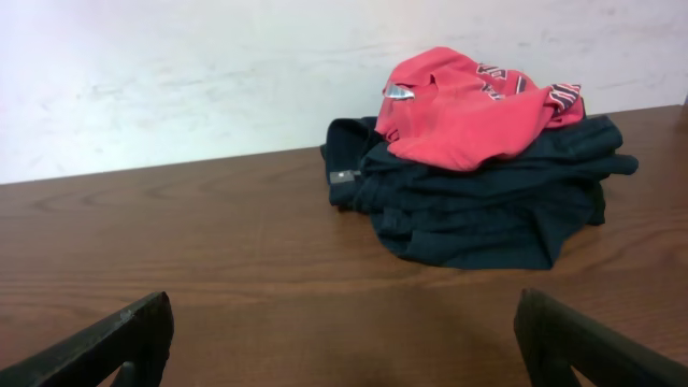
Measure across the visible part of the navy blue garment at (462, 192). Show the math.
Actual size ≈ 28.2 cm
Opposite edges: (330, 193), (602, 192)
Apparent size = √((602 - 330)² + (193 - 192)²) = 272 px
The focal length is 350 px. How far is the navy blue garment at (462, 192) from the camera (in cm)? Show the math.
Distance = focal length × actual size / apparent size = 350 × 28.2 / 272 = 36.3 cm
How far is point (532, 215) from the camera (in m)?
0.336
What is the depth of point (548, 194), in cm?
33.9
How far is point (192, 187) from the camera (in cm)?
54.9
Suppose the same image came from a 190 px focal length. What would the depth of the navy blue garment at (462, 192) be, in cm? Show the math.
Distance = focal length × actual size / apparent size = 190 × 28.2 / 272 = 19.7 cm
